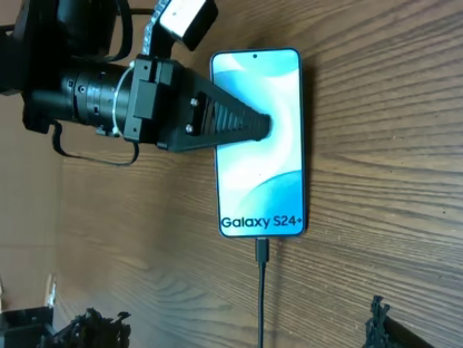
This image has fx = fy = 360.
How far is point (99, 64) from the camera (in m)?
0.29
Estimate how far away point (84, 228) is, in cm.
73.6
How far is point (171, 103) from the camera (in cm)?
28.6
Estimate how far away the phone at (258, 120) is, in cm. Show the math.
Actual span: about 15.4 cm
Opposite edges: (255, 51), (264, 235)
Apparent span = sqrt((264 - 255)^2 + (235 - 51)^2) = 184 px
Depth = focal length * actual span / apparent span = 360 * 15.4 / 184 = 30.1 cm
